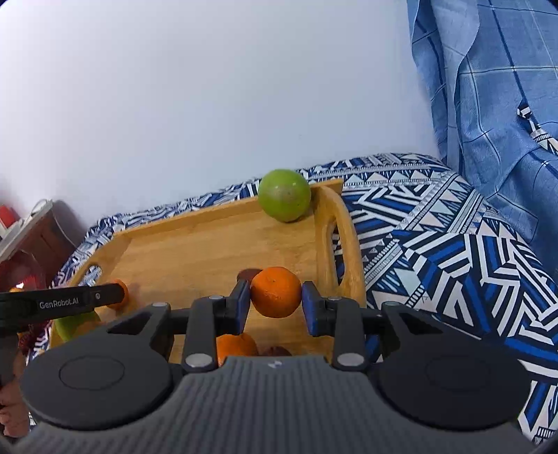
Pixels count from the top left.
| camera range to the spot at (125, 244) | 372mm |
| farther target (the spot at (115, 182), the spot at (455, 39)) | the spot at (115, 182) |
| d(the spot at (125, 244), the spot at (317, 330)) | 382mm |
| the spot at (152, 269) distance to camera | 297mm |
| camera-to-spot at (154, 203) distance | 558mm |
